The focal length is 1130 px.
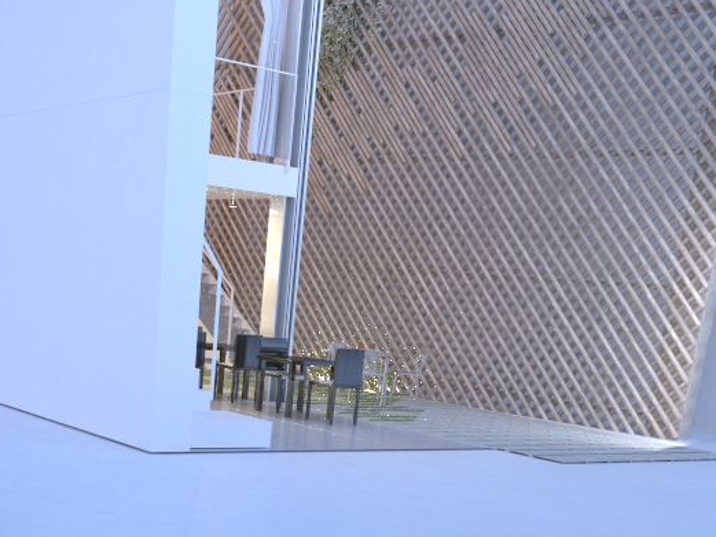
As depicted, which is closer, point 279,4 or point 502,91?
point 279,4

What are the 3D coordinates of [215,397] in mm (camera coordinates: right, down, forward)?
(-901, 779, 7381)

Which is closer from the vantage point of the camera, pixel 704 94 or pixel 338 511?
pixel 338 511

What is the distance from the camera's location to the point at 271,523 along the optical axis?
11.5 ft

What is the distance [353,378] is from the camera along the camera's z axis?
6490mm

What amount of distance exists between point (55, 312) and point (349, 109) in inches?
181

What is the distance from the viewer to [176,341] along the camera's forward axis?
189 inches

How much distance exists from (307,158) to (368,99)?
6.93 ft

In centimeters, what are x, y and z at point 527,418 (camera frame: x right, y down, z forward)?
(116, 99, 799)

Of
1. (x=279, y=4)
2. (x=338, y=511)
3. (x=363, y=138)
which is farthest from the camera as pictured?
(x=363, y=138)

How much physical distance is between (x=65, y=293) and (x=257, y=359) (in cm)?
200

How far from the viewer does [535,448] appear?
244 inches

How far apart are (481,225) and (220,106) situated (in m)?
3.14

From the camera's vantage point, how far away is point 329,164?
9820 mm

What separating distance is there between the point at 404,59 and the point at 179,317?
4.90 m

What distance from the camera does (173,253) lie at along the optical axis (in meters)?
4.80

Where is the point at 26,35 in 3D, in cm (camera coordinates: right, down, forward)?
(-155, -103, 582)

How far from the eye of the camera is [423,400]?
28.4 ft

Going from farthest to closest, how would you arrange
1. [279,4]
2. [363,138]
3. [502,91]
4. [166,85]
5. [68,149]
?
1. [363,138]
2. [502,91]
3. [279,4]
4. [68,149]
5. [166,85]

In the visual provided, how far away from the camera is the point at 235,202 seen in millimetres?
10705

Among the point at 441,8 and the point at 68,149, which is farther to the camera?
the point at 441,8

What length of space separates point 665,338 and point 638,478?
2.32 meters

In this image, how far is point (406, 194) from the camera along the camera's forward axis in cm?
919
